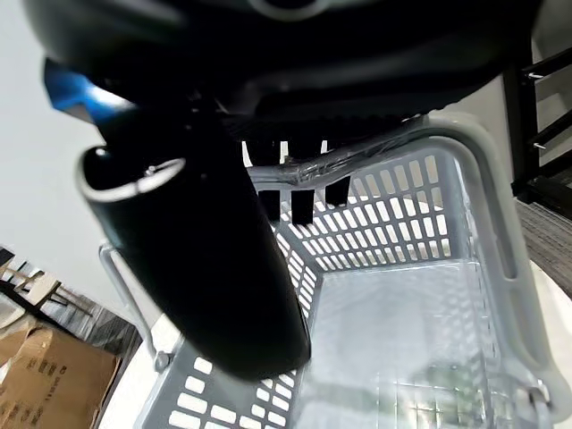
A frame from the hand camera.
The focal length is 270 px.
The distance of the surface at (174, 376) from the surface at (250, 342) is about 0.193 meters.
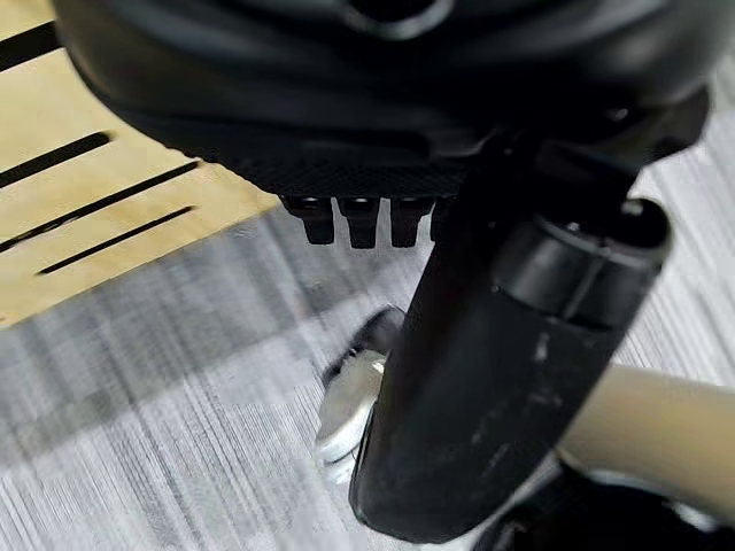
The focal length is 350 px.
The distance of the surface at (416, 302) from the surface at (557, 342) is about 0.031 meters.
